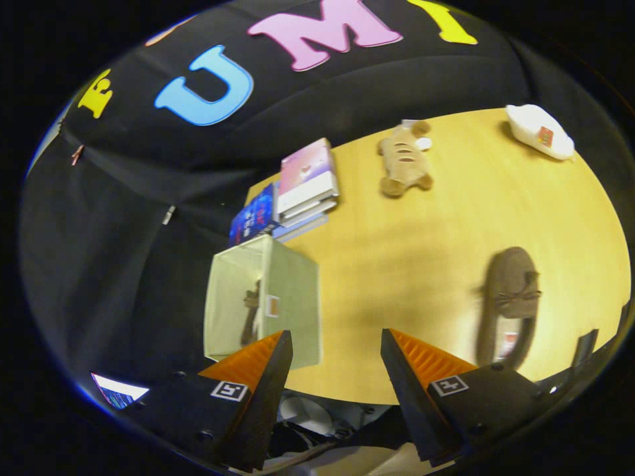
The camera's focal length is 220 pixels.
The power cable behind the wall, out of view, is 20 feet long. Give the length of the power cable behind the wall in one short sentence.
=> The power cable is 20 feet long.
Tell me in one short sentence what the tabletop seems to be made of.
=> It seems to be made of light wood or a wood-look laminate.
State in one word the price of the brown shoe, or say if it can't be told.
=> Unknown
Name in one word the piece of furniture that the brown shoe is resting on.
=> Table
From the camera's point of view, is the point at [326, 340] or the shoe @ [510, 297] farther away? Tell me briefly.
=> Looks like the point at [326, 340].
